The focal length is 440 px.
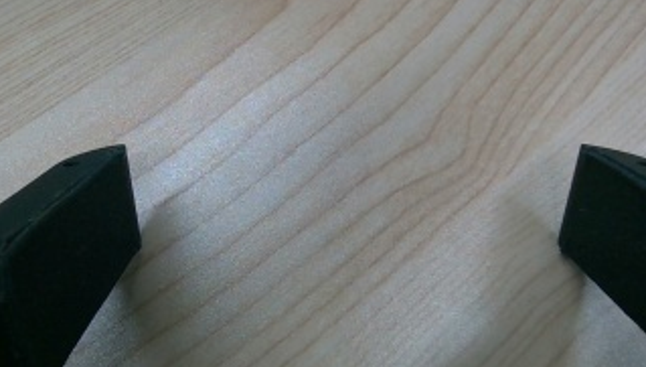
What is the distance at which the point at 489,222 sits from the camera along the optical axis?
0.335ft

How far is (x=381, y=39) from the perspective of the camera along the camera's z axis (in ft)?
0.39

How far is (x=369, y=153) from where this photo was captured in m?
0.11

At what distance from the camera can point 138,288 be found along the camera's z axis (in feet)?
0.31

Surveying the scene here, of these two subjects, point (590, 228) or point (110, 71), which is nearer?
point (590, 228)

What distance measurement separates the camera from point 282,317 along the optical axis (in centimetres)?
9.4

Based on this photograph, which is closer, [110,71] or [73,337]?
[73,337]

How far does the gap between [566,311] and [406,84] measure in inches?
2.51

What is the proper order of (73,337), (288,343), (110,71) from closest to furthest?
(73,337)
(288,343)
(110,71)

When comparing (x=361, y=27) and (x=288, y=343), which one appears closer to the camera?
(x=288, y=343)

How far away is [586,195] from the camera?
3.21 inches

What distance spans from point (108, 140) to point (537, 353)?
108 millimetres

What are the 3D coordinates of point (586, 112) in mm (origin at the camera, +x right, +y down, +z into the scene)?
(67, -18, 113)

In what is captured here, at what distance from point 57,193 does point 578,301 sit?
0.10 metres

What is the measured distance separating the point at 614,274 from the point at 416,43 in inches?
2.86

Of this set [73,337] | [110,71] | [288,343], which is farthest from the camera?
[110,71]

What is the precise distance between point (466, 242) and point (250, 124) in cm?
5.8

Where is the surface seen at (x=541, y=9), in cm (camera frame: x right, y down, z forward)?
(6.2, -5.0, 12.4)

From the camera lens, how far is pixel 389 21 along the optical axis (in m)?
0.12

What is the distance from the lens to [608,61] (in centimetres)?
11.8

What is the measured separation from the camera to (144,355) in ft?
0.30

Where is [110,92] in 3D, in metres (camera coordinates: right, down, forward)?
(-0.055, -0.024, 0.111)
